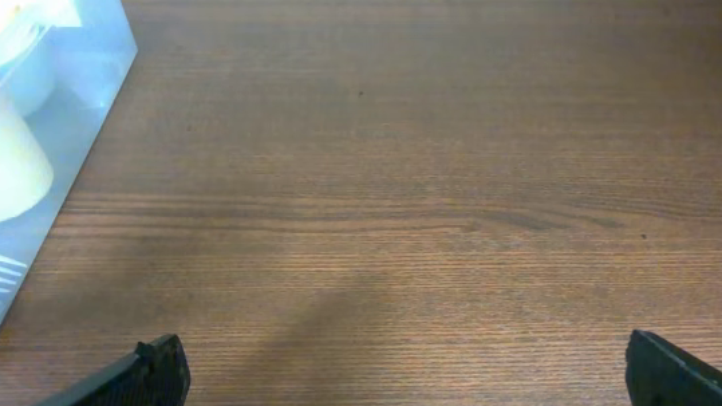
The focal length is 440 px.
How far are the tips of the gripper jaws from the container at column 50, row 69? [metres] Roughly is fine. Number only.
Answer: 0.29
